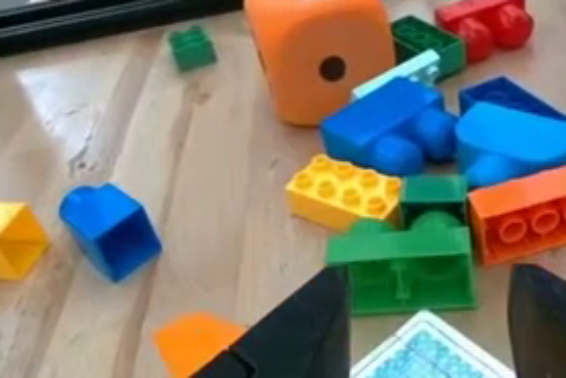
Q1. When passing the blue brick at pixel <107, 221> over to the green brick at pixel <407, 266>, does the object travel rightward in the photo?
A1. yes

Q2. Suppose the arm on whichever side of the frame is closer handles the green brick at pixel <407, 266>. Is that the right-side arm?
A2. yes

